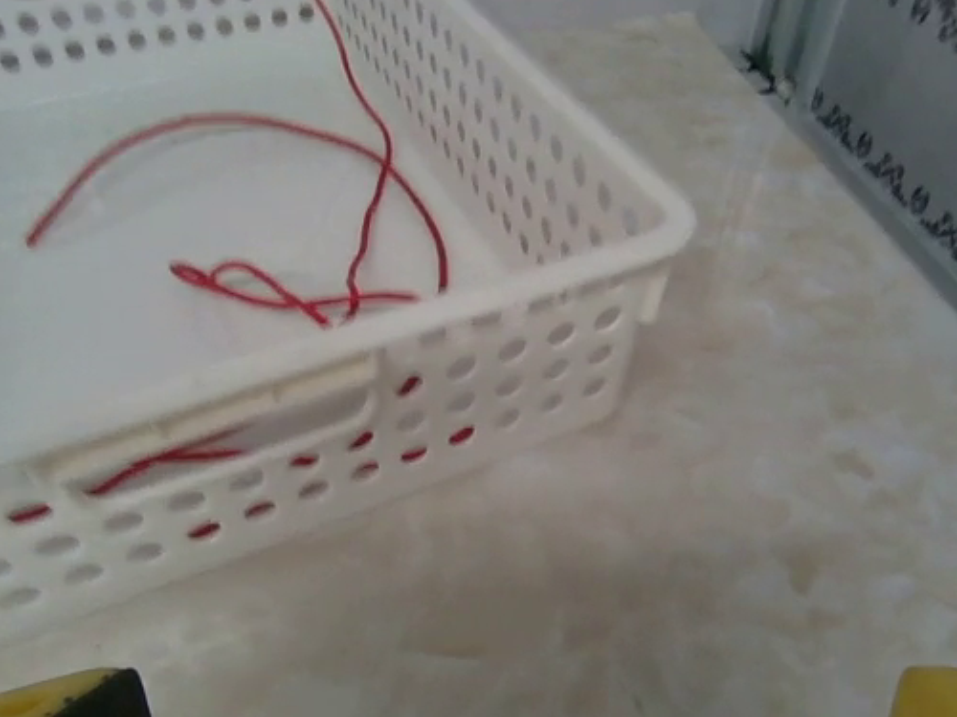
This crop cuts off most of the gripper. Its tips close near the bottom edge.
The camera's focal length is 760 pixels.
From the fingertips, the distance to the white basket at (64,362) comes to 0.237 m.
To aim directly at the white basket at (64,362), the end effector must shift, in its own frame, down.
